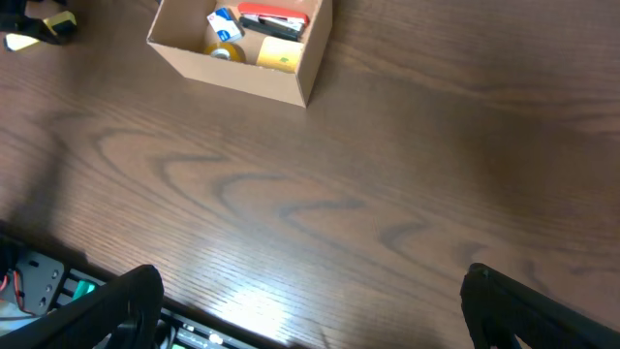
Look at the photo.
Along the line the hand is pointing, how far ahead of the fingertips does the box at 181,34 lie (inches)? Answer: around 15.4 in
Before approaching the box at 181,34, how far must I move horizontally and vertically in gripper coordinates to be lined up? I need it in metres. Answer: left: 0.173 m, then up: 0.066 m
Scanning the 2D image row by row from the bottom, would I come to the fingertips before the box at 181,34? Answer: yes
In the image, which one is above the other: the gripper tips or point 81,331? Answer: the gripper tips
